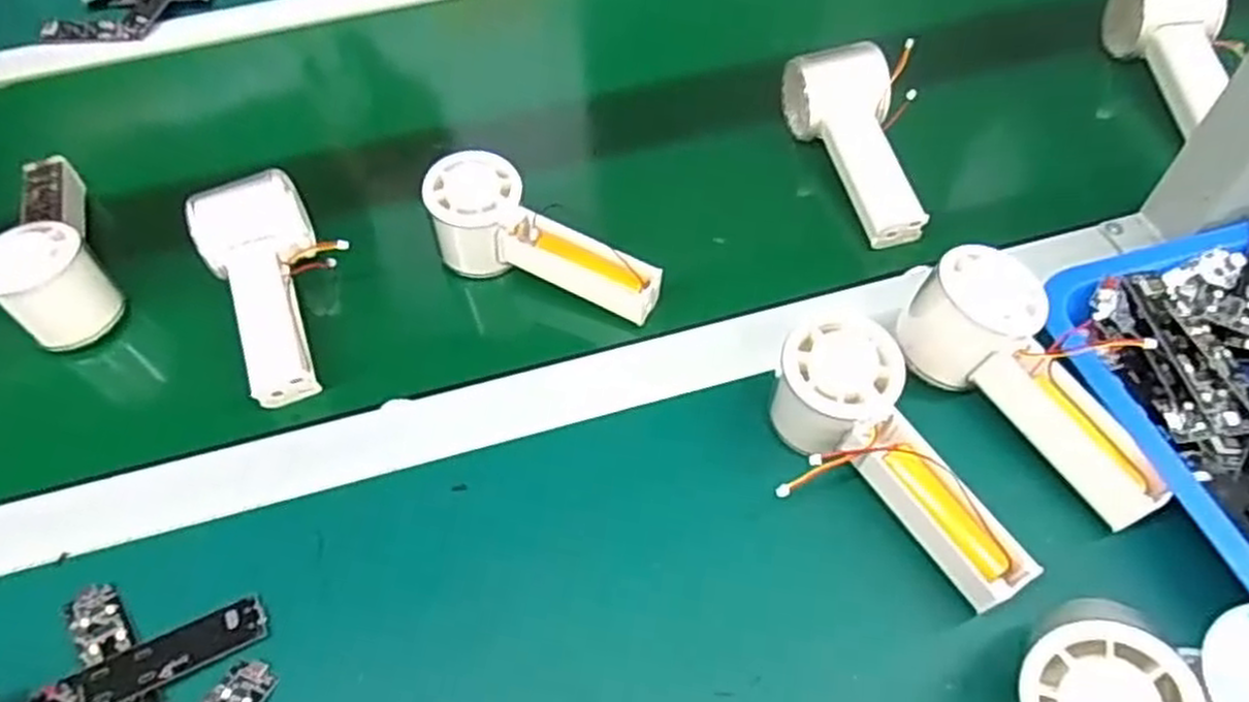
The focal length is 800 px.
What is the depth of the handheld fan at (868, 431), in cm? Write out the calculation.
Edges: (797, 325), (982, 612)
Physical size ~ 16.5 cm
Size in pixels = sqrt((982 - 797)**2 + (612 - 325)**2) = 341 px
Depth = focal length * physical size / size in pixels = 800 * 16.5 / 341 = 38.7 cm
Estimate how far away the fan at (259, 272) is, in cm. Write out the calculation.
Edges: (240, 178), (320, 393)
Physical size ~ 13.7 cm
Size in pixels = sqrt((320 - 240)**2 + (393 - 178)**2) = 229 px
Depth = focal length * physical size / size in pixels = 800 * 13.7 / 229 = 47.9 cm
